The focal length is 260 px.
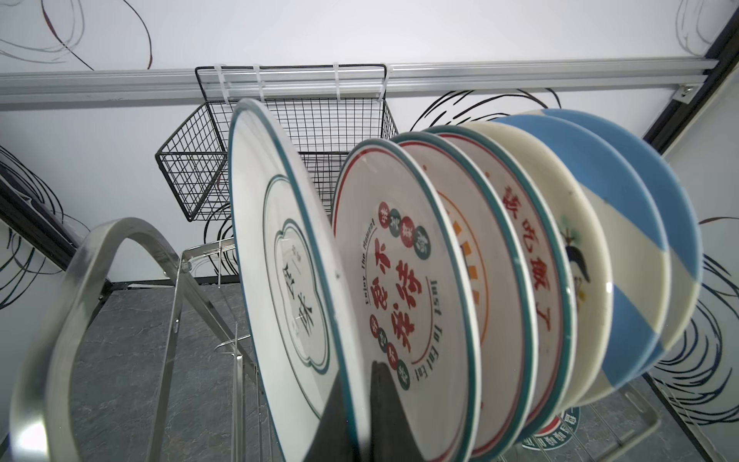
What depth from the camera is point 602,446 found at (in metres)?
0.413

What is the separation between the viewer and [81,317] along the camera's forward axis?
0.134 m

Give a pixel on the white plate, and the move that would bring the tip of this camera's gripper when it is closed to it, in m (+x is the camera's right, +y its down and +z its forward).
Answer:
[288, 259], offset (-0.047, -0.032, 0.076)

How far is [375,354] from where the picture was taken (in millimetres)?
155

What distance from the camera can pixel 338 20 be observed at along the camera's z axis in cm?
35.0

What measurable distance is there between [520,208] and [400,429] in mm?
101

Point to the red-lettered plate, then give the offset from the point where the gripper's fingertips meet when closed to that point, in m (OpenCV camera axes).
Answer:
[407,280], offset (0.024, -0.027, 0.032)

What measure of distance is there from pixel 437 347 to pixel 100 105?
22.65 inches

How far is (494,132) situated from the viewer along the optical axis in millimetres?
148

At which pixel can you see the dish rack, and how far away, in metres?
[81,280], 0.140 metres

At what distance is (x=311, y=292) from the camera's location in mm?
155

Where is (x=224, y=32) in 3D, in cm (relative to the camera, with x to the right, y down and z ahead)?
(-18.6, -25.2, 35.2)

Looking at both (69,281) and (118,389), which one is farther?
(118,389)

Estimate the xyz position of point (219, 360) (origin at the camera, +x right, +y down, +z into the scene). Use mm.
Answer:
(-275, 238, 502)

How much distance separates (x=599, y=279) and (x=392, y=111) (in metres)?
0.389

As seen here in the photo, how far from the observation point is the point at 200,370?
19.24 inches

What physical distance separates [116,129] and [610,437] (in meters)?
0.944

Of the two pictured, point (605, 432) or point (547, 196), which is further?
point (605, 432)

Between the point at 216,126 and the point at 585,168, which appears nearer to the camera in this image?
the point at 585,168

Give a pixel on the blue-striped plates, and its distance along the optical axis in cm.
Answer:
(639, 225), 12.3 cm

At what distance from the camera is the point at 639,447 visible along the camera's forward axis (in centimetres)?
41.1
